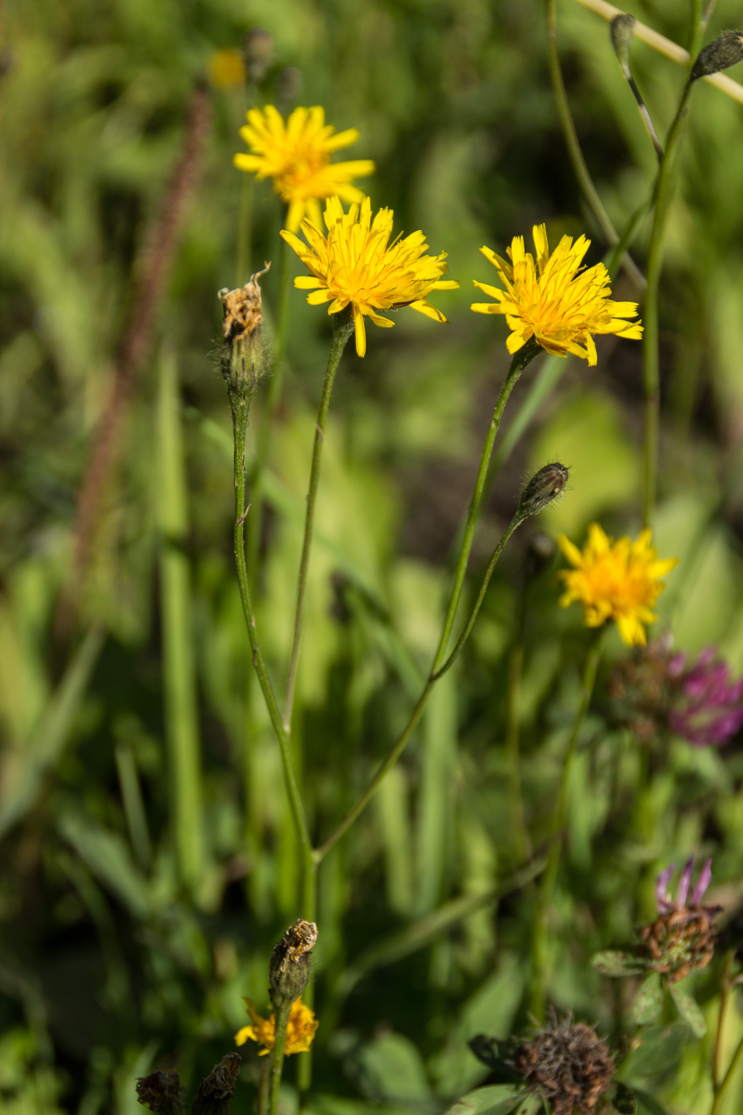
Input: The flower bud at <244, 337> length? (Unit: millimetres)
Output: 16 mm
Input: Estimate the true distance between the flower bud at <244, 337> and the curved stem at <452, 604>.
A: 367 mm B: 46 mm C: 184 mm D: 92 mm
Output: B
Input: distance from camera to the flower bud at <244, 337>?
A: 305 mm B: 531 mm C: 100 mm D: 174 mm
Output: D
